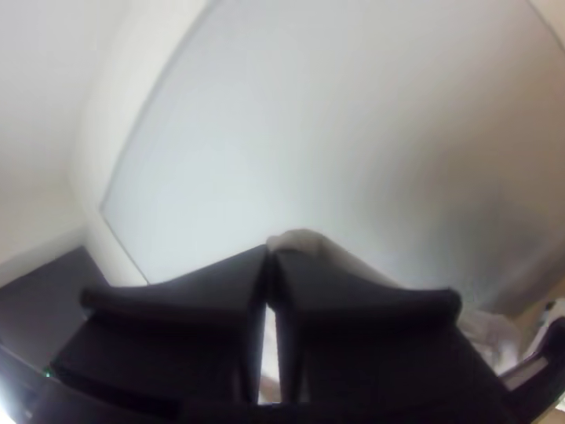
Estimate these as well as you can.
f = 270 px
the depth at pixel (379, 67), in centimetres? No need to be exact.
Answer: It's 55 cm away.
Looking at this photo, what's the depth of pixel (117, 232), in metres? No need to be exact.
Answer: Its depth is about 1.25 m.
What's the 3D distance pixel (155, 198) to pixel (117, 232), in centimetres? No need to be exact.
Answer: Around 47 cm, point to point.
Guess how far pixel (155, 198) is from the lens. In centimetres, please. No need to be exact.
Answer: 101 cm from the camera.
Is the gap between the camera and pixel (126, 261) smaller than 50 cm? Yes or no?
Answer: no
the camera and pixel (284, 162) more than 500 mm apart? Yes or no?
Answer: yes
